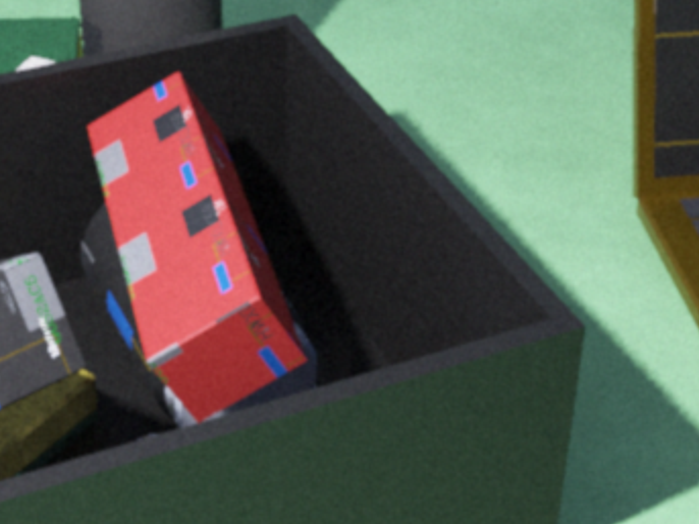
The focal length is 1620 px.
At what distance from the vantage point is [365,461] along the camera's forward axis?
581mm

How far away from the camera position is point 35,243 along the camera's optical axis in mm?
776

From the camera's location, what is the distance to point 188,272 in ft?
2.014

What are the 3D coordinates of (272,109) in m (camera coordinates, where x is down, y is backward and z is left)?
(-0.075, -0.793, 0.038)

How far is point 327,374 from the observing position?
29.39 inches

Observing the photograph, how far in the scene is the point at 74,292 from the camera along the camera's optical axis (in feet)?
2.592

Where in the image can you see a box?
(192,251)

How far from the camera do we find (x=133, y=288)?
62.3 centimetres

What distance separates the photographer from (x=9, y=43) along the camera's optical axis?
0.908m

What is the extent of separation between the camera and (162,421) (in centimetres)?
71.8

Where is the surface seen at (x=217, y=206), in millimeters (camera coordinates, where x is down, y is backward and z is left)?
(-22, -634, 52)
